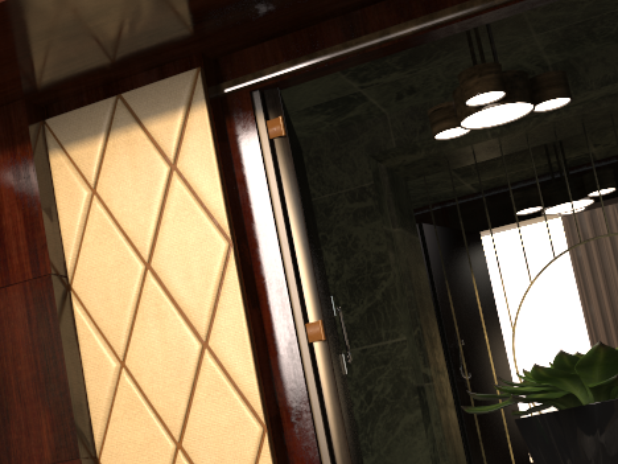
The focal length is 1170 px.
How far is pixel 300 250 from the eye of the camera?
3.78 metres

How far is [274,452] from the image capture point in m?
3.57

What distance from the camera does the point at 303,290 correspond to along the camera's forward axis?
12.3 feet

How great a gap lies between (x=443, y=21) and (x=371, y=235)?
167 cm

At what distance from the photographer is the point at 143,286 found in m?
3.76

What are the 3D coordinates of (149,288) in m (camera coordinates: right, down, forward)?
(-0.51, 0.18, 3.74)

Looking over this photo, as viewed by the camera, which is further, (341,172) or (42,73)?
(341,172)

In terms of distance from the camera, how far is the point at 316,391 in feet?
12.1

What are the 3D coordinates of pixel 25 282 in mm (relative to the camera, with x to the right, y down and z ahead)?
(-931, 162, 3786)

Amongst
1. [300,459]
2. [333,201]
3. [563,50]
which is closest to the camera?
[300,459]

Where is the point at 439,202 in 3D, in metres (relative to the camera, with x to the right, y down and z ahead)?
(0.59, -0.13, 5.46)

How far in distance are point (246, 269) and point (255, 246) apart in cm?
9

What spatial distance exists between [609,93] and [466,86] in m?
1.15

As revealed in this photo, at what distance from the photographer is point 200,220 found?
12.2 ft

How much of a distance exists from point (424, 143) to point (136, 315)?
1.93 m

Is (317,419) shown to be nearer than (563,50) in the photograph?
Yes

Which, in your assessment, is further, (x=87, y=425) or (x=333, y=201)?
(x=333, y=201)

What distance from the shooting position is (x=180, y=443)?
3.64 meters

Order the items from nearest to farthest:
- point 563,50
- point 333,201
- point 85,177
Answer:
1. point 85,177
2. point 563,50
3. point 333,201

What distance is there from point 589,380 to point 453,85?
13.0 feet

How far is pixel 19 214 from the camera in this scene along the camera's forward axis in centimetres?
384

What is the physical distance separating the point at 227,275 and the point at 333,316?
0.79m

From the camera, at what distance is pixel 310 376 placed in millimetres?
3687
